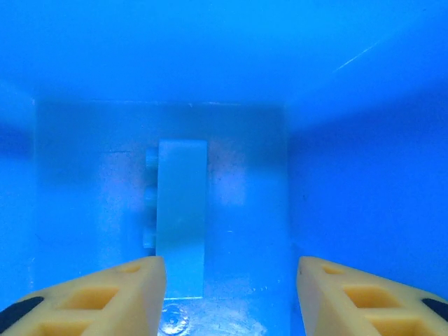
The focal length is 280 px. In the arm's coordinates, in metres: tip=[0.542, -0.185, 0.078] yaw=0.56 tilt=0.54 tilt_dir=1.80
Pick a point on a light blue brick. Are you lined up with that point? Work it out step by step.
Light blue brick: pixel (180, 217)
Spot straight below the gripper: (213, 244)
Gap right in the image ~ -0.017 m
Gap up in the image ~ 0.016 m
Image right, in the arm's axes = (cos(yaw), sin(yaw)) = (cos(0.56), sin(0.56)) = (0.847, 0.531)
Image up, in the arm's axes = (-sin(yaw), cos(yaw)) = (-0.531, 0.847)
Move = gap right * image right + gap up * image up = -0.017 * (0.847, 0.531) + 0.016 * (-0.531, 0.847) = (-0.023, 0.005) m
Goal = tip + move = (0.542, -0.185) + (-0.023, 0.005) = (0.519, -0.180) m
Distance to move = sqrt((-0.023)**2 + 0.005**2) = 0.024 m
Lined up (within 0.02 m)? 0.024 >= 0.02, so no
